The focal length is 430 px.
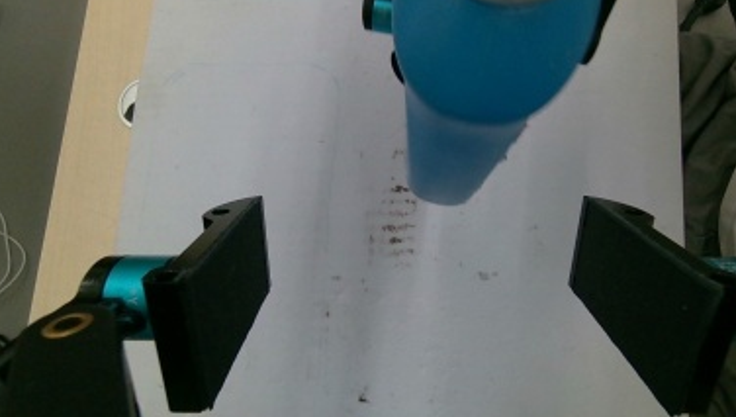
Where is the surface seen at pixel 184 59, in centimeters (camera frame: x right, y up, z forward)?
(-18.0, 14.7, 42.6)

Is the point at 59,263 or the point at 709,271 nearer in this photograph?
the point at 709,271

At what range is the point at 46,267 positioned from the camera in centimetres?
43.3

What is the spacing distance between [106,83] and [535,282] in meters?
0.47

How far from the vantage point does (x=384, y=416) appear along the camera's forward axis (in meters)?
0.35

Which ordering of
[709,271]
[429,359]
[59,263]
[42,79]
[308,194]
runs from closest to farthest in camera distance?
[709,271] < [429,359] < [308,194] < [59,263] < [42,79]

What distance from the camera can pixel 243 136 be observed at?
0.41 meters

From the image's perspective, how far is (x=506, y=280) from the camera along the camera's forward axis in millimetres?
354

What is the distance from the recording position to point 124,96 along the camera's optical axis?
0.45 m

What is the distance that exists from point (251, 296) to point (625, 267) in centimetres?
8.3

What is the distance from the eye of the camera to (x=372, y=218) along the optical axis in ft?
1.24

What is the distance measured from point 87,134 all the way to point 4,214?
1007mm

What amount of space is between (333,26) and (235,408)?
35.9cm

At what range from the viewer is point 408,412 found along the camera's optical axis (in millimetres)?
348

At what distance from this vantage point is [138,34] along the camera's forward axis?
1.515 ft

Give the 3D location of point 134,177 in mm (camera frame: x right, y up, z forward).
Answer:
(-223, 30, 413)

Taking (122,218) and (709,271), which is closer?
(709,271)

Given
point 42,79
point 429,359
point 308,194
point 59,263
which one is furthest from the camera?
point 42,79

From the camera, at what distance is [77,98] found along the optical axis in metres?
0.46

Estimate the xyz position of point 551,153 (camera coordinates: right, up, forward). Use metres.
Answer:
(0.160, 0.048, 0.365)

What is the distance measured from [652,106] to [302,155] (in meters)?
0.31

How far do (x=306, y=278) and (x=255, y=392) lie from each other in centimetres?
10.6

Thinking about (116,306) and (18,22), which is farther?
(18,22)
